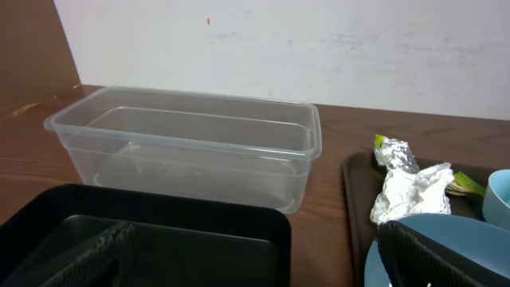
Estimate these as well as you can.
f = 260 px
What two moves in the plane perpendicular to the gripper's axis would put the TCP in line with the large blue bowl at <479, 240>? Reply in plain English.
Shift 23.7 centimeters to the right and 14.0 centimeters down.
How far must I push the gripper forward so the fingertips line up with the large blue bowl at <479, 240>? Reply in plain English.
Roughly 13.0 centimeters ahead of the tips.
